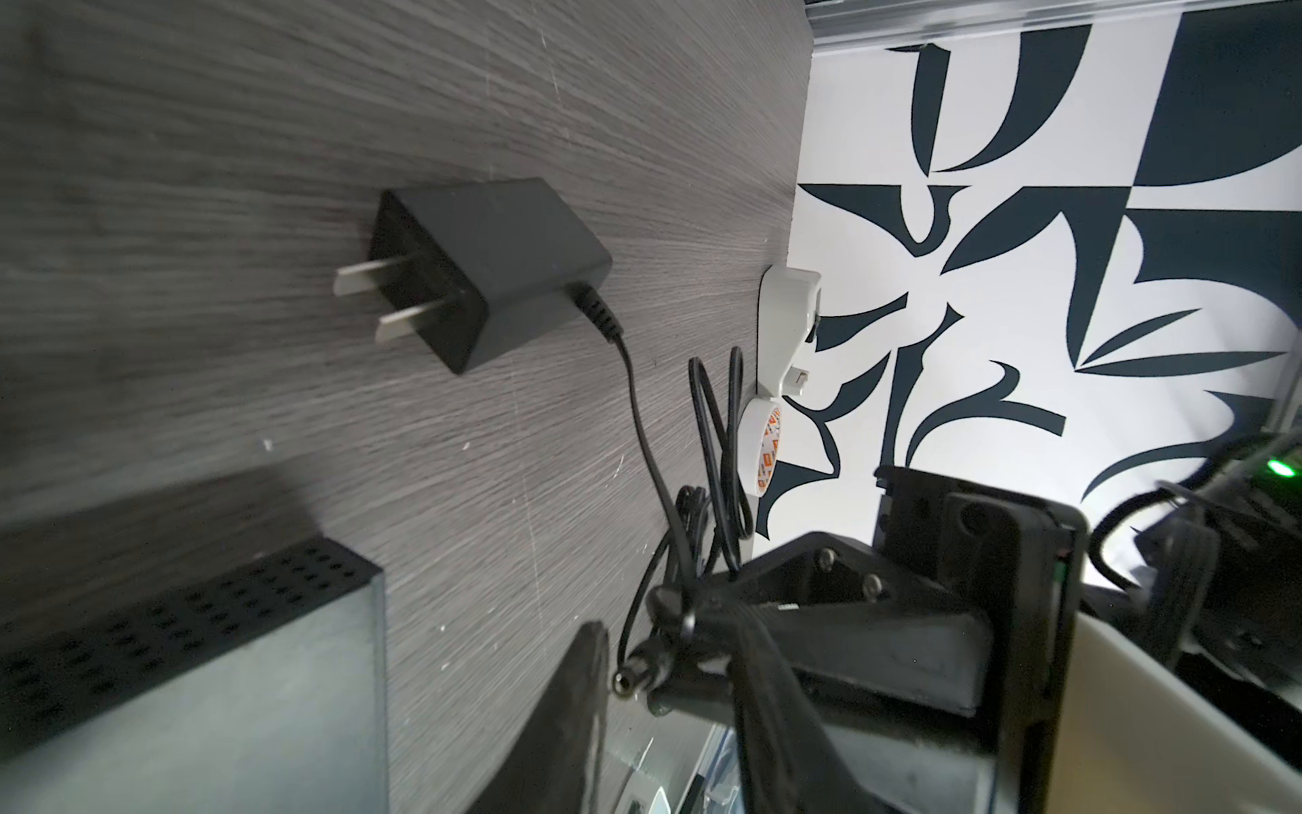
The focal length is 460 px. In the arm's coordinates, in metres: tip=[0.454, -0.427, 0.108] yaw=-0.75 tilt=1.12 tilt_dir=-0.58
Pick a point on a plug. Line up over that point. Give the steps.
Plug: at (638, 679)
Spot straight below the gripper: (389, 539)
Error right in the image ≈ 0.001 m
Error up in the image ≈ -0.010 m
Image right, in the arm's axes = (cos(yaw), sin(yaw)) = (cos(-0.75), sin(-0.75)) = (0.732, -0.682)
Image up, in the arm's axes = (-sin(yaw), cos(yaw)) = (0.682, 0.732)
Move = error right * image right + error up * image up = 0.001 * (0.732, -0.682) + (-0.010) * (0.682, 0.732) = (-0.006, -0.008) m
Target = tip + move = (0.454, -0.427) + (-0.006, -0.008) = (0.448, -0.435) m
Length of the move = sqrt((-0.006)^2 + (-0.008)^2) = 0.010 m
Lined up before moving (within 0.02 m)? 0.010 < 0.02, so yes
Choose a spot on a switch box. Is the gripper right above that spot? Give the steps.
Switch box: at (211, 697)
Spot straight below the gripper: (389, 539)
Error right in the image ≈ -0.046 m
Error up in the image ≈ 0.007 m (measured in the arm's xy plane; from this camera angle, the point appears below the landing spot)
Image right, in the arm's axes = (cos(yaw), sin(yaw)) = (cos(-0.75), sin(-0.75)) = (0.732, -0.682)
Image up, in the arm's axes = (-sin(yaw), cos(yaw)) = (0.682, 0.732)
Move = error right * image right + error up * image up = -0.046 * (0.732, -0.682) + 0.007 * (0.682, 0.732) = (-0.029, 0.036) m
Target = tip + move = (0.454, -0.427) + (-0.029, 0.036) = (0.425, -0.391) m
Length of the move = sqrt((-0.029)^2 + 0.036^2) = 0.046 m
Lined up (within 0.02 m)? 0.046 >= 0.02, so no
